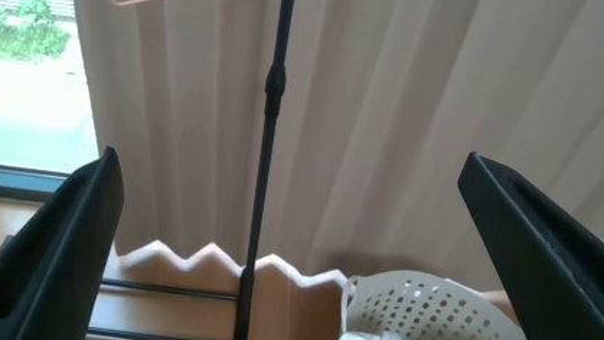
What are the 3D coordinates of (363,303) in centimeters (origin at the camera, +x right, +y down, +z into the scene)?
(15.4, 33.4, 117.7)

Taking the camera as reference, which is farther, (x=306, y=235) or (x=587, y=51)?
(x=306, y=235)

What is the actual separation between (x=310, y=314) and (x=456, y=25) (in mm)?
899

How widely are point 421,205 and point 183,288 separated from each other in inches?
28.74

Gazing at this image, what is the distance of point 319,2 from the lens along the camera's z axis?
0.96 m

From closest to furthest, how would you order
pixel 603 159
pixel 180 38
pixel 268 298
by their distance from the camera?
pixel 180 38
pixel 603 159
pixel 268 298

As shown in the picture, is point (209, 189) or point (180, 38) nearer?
point (180, 38)

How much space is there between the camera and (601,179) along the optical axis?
1238 millimetres

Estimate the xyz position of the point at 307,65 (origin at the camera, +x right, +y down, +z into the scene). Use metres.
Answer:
(0.012, -0.231, 1.065)

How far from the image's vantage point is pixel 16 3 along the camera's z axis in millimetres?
1196

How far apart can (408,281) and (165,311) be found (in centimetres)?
68.8

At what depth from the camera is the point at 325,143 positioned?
1192mm

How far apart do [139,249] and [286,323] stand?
523 millimetres

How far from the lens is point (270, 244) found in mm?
1502

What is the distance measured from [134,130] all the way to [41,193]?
0.58 metres

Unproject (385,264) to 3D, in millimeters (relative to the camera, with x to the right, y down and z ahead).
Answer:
(254, 290, 1452)

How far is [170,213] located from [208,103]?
401 millimetres

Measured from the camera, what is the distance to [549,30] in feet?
3.17

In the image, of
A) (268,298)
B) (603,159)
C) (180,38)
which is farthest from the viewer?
(268,298)

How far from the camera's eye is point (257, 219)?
1.02m

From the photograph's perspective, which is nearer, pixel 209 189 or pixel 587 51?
pixel 587 51

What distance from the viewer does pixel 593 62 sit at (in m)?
1.01

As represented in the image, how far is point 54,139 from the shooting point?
1495mm
